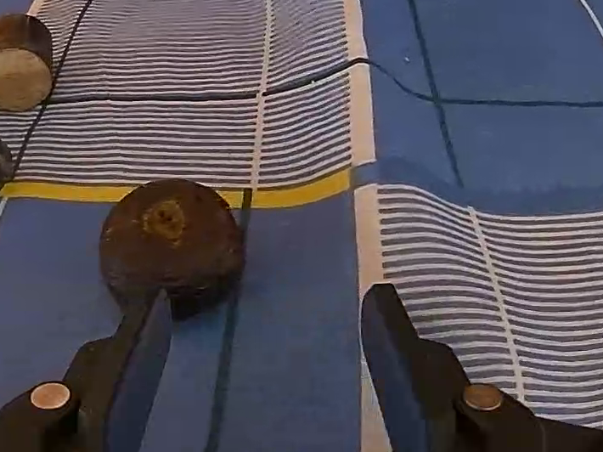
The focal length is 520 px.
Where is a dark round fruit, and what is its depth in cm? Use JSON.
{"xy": [171, 248], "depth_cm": 13.8}
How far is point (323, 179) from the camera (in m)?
0.162
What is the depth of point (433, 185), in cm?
16.0
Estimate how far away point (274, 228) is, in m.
0.159
